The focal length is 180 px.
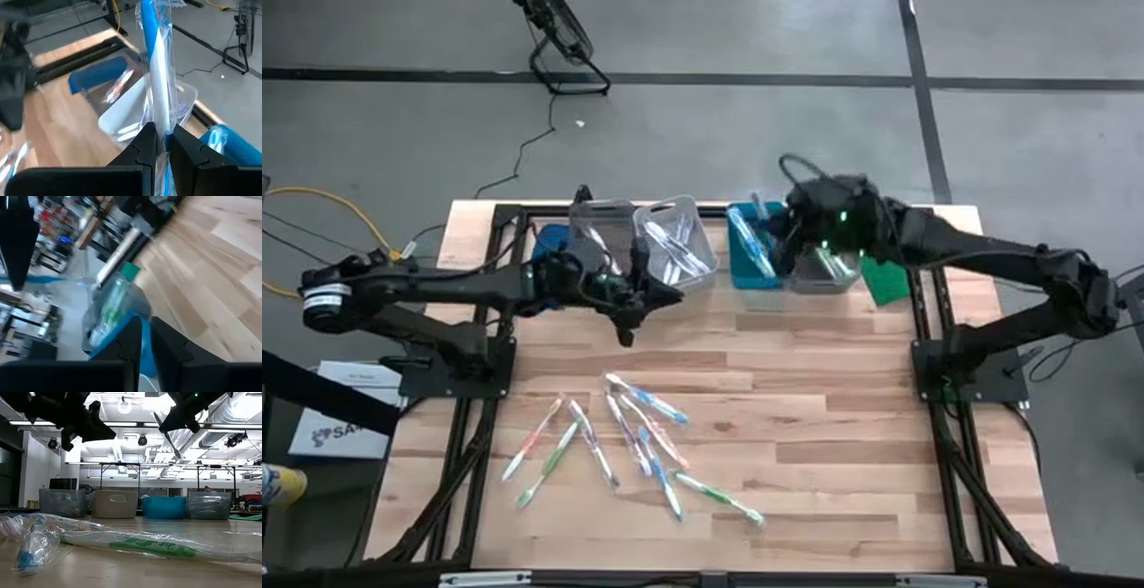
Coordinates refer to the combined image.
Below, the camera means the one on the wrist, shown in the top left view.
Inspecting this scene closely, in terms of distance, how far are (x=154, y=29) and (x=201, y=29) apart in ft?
8.185

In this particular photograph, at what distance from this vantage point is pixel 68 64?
62.3 cm

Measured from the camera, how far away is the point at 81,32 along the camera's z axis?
8.580 ft

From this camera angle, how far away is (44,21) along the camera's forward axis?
3052mm

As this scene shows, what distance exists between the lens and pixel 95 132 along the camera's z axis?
440 mm

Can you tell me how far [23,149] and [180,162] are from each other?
1.530 feet

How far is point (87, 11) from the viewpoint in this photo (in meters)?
3.106

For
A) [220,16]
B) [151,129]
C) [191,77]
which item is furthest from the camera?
[220,16]

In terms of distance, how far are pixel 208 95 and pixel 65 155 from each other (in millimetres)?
1372

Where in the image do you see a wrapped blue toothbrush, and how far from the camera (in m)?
(154,71), 0.087 m

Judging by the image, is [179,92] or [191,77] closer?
[179,92]

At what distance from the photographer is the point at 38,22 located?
119.49 inches

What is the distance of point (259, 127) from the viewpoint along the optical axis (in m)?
1.220

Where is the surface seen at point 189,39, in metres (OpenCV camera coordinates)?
(0.726, -0.724, 2.119)

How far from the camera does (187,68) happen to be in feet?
5.810

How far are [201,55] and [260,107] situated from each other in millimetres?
828

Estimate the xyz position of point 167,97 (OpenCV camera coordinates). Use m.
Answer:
(0.019, 0.000, 0.091)

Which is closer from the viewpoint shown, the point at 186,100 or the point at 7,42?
the point at 7,42
